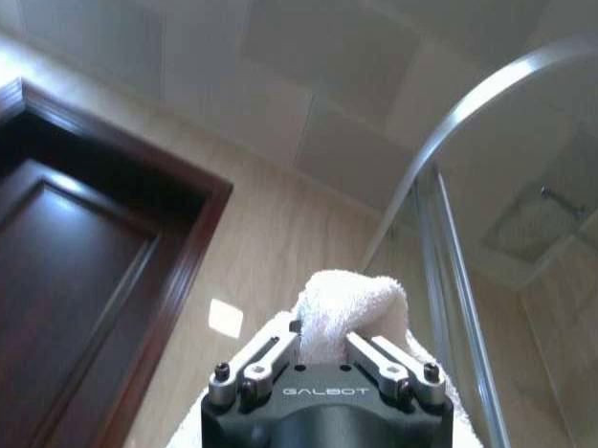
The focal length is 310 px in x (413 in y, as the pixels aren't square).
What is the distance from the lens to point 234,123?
4.523ft

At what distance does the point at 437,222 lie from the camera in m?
0.782

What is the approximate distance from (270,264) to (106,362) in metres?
0.538

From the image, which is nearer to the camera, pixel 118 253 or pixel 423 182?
pixel 423 182

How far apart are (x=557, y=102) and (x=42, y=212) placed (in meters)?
1.829

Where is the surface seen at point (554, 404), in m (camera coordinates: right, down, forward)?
(0.993, 0.527, 1.200)

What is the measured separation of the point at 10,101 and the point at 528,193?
79.36 inches

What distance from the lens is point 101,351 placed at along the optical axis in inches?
34.89

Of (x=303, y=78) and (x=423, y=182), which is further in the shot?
(x=303, y=78)

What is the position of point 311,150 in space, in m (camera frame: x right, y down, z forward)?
(0.054, -0.241, 1.375)

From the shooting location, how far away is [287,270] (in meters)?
1.133

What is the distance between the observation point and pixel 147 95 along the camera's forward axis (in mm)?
1384

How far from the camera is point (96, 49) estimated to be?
1328mm

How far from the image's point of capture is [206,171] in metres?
1.242

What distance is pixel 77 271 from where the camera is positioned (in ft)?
3.260

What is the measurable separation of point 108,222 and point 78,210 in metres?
0.106

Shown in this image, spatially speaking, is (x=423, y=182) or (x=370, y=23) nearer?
(x=423, y=182)

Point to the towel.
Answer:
(350, 304)
